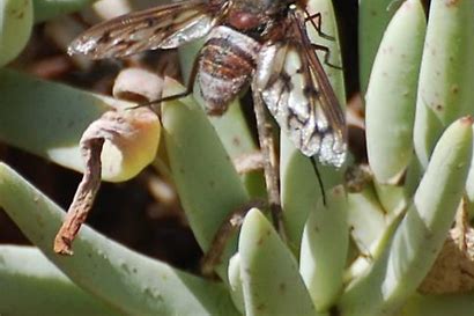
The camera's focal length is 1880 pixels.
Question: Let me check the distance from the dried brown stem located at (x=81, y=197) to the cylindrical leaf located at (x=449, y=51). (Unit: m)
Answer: 0.026 m

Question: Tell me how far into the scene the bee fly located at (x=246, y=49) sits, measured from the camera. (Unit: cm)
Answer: 14.3 cm

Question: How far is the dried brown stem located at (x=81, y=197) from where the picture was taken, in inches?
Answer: 4.9 in

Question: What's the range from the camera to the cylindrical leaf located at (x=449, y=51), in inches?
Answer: 4.9 in

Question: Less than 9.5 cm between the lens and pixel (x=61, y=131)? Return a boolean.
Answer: false

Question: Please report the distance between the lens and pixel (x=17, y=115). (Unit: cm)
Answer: 13.6 cm

